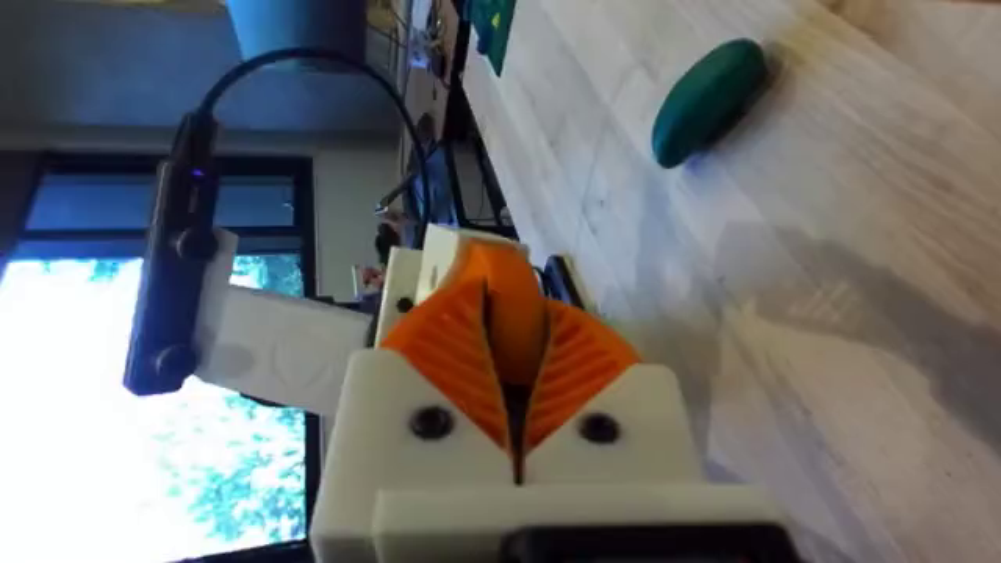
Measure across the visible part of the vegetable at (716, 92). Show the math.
Physical size ~ 8.1 cm
Opposite edges: (654, 155), (761, 48)
Size in pixels = sqrt((761 - 654)**2 + (155 - 48)**2) = 151 px
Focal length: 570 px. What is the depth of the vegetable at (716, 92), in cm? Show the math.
Distance = focal length * physical size / size in pixels = 570 * 8.1 / 151 = 30.6 cm
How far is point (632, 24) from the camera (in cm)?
42.6
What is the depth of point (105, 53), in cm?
354.9
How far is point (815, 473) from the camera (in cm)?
27.4
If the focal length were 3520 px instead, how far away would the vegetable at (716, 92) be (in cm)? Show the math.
Distance = focal length * physical size / size in pixels = 3520 * 8.1 / 151 = 188.8 cm
